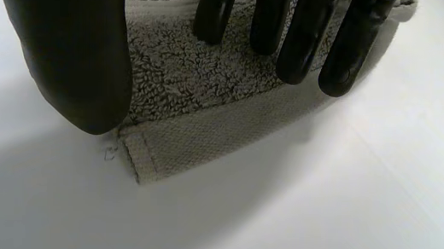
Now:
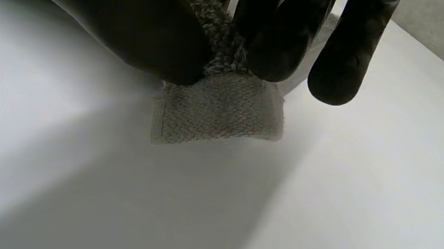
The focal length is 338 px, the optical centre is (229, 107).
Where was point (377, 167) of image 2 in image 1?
[427, 105]
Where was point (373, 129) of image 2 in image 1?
[428, 76]
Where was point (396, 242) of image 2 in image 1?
[436, 165]
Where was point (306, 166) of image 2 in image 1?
[357, 85]
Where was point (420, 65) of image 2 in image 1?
out of view
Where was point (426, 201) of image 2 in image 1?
out of view
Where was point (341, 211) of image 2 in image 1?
[386, 127]
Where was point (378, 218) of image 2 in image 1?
[421, 143]
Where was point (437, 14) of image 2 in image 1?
out of view
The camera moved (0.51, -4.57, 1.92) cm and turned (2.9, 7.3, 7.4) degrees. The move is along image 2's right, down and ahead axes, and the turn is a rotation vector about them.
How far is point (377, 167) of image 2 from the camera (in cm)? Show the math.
In image 1: (427, 105)
Lens distortion: small
Corrected for the turn = (427, 105) rotated by (-2.9, -7.3, -7.4) degrees = (372, 100)
Parallax in y = 100 − 167 = -67 px
Pixels from centre = 100 − 107 = -7 px
Depth = (focal length × move down − pixels from centre × move ahead) ÷ parallax = (338 × (-4.57) − (-7) × 1.92) ÷ (-67) = (-1544.66 − (-13.44)) ÷ (-67) = -1531.22 ÷ (-67) = 22.9 cm
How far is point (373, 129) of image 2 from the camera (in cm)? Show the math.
In image 1: (428, 76)
Lens distortion: small
Corrected for the turn = (428, 76) rotated by (-2.9, -7.3, -7.4) degrees = (369, 74)
Parallax in y = 74 − 129 = -55 px
Pixels from centre = 74 − 107 = -33 px
Depth = (focal length × move down − pixels from centre × move ahead) ÷ parallax = (338 × (-4.57) − (-33) × 1.92) ÷ (-55) = (-1544.66 − (-63.36)) ÷ (-55) = -1481.3 ÷ (-55) = 26.9 cm
